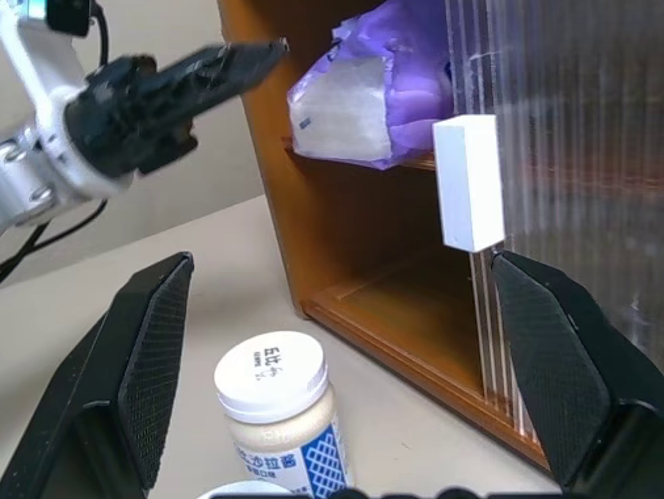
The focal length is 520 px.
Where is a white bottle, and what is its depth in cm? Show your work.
Position in the image: (270, 378)
Endpoints: (231, 432), (334, 406)
Span in pixels = sqrt((334 - 231)^2 + (432 - 406)^2) = 106 px
Actual span ≈ 5.1 cm
Distance from the camera = focal length * actual span / span in pixels = 520 * 5.1 / 106 = 25.0 cm
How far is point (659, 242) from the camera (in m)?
0.178
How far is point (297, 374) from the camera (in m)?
0.244
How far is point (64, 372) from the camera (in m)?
0.072
